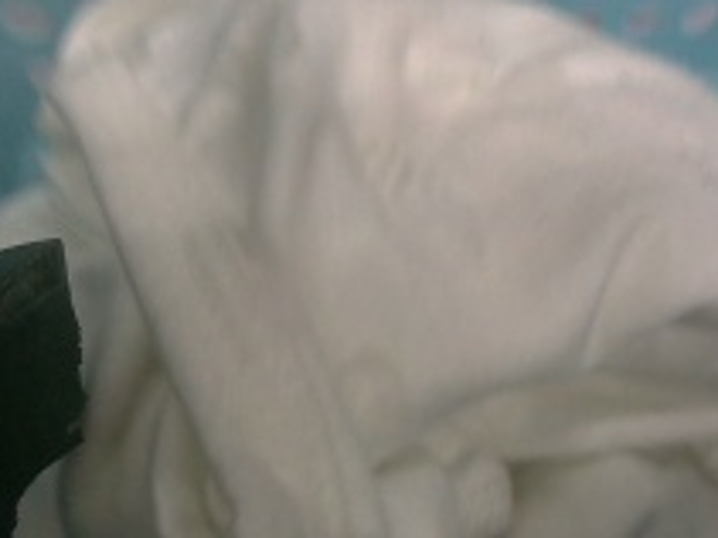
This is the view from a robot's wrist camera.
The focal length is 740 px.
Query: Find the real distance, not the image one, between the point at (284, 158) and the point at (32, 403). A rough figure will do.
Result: 37 mm.
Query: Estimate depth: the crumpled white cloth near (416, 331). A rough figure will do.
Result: 79 mm.
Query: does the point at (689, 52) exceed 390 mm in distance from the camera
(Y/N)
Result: N.
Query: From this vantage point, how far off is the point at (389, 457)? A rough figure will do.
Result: 78 mm.
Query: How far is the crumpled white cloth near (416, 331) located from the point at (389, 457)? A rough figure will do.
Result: 14 mm.
